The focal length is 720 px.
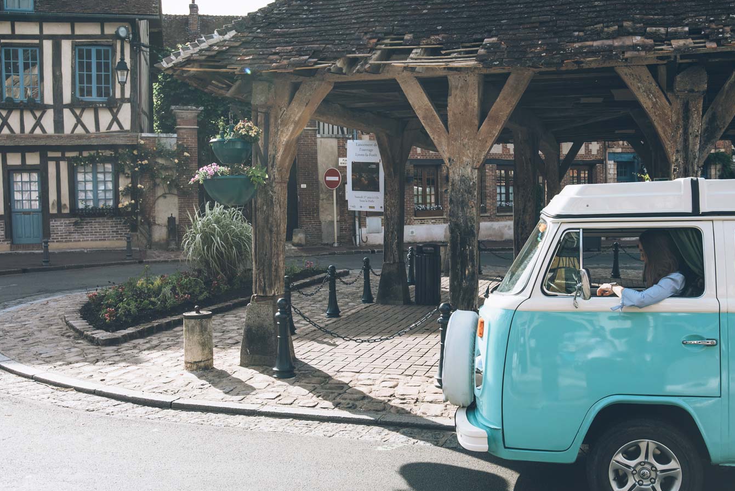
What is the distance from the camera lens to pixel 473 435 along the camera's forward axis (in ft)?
14.8

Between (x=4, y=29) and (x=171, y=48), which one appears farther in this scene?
(x=171, y=48)

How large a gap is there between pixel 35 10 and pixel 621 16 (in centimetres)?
2135

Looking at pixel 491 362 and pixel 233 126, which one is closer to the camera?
pixel 491 362

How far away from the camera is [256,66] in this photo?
8378 mm

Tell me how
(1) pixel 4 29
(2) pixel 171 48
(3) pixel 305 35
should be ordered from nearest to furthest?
(3) pixel 305 35
(1) pixel 4 29
(2) pixel 171 48

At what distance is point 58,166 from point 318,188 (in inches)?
361

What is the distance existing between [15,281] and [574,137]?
14.1 meters

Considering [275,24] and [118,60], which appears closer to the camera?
[275,24]

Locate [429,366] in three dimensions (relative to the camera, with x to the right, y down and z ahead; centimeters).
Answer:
(73, 140, 832)

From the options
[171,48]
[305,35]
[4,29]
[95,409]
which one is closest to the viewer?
[95,409]

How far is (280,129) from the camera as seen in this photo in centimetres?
874

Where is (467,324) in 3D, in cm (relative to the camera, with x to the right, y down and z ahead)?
(71, 56, 509)

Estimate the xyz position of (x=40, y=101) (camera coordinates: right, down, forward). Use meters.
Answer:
(-10.64, -4.72, 24.00)

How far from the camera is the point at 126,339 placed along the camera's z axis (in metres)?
10.3

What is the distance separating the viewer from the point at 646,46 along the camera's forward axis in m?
7.07

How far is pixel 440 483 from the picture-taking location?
16.5 ft

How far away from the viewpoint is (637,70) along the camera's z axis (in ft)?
24.8

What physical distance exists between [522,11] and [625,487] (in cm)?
572

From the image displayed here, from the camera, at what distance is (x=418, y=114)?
8.42 m

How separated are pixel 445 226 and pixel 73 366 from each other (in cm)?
2112

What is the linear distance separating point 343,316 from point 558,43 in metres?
6.20

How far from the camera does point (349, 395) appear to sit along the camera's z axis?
726 cm
